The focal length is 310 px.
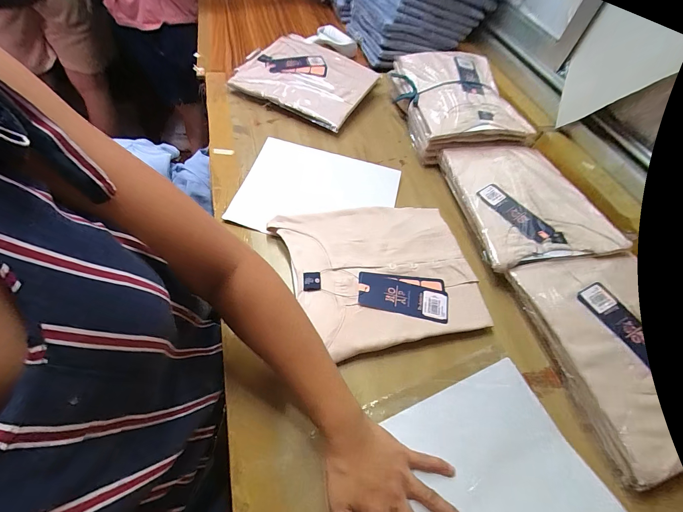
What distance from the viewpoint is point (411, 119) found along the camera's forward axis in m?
0.627

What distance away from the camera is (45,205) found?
152 millimetres

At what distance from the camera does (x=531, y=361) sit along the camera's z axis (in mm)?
403

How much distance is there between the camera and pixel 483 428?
35.0 centimetres

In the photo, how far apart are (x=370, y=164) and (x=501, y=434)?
446 millimetres

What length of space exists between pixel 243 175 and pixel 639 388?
2.025 ft

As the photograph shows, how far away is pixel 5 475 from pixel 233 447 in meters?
0.211

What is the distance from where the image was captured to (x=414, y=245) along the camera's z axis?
44.9cm

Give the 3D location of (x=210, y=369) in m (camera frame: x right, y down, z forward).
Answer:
(-0.148, 0.129, 0.350)

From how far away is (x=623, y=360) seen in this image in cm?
37.0

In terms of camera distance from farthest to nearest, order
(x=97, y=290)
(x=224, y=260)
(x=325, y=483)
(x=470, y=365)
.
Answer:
(x=470, y=365), (x=325, y=483), (x=224, y=260), (x=97, y=290)

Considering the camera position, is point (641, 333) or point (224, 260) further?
point (641, 333)

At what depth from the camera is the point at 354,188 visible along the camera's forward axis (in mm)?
614

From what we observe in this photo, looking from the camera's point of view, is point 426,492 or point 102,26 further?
point 102,26

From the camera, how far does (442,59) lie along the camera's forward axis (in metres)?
0.652

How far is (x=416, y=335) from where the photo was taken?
1.240 ft

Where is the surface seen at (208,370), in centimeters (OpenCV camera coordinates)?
(-14.9, 12.8, 34.6)

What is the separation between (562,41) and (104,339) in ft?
2.820

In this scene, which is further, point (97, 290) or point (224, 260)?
point (224, 260)

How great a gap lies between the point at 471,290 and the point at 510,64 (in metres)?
0.590

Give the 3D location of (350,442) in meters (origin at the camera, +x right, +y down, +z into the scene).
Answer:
(0.008, 0.176, 0.293)

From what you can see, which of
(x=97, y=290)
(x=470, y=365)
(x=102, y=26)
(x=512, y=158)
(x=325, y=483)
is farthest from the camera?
(x=102, y=26)

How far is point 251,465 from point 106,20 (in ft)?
4.909
